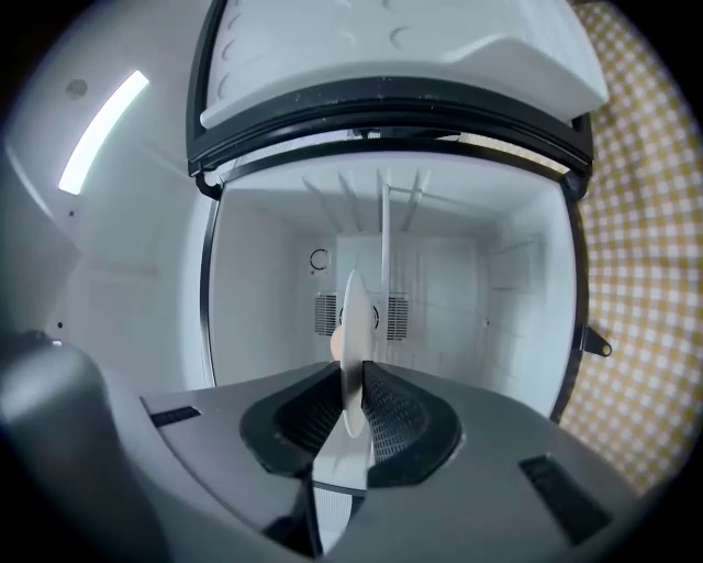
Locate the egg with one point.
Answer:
(333, 344)

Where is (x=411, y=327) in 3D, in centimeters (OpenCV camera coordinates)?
(11.9, 9.1, 32.3)

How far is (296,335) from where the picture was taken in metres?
0.33

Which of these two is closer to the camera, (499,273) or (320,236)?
(499,273)

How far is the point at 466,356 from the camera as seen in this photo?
0.962 feet

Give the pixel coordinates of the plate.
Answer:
(354, 331)

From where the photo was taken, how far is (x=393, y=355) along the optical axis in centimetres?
32.3

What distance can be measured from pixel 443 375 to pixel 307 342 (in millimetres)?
305

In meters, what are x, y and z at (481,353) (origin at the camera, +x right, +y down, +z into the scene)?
(0.254, 0.140, 0.265)

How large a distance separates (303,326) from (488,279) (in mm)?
389

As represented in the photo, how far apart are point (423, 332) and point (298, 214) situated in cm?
32.0

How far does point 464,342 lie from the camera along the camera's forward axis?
0.30 meters

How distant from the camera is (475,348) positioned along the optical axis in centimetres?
28.8

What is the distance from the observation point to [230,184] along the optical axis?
15.9cm

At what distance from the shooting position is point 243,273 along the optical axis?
0.20 m

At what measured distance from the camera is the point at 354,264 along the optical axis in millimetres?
343

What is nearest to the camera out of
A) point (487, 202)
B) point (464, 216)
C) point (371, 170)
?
point (371, 170)

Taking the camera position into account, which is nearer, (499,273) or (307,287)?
(499,273)

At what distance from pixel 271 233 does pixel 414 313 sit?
305mm
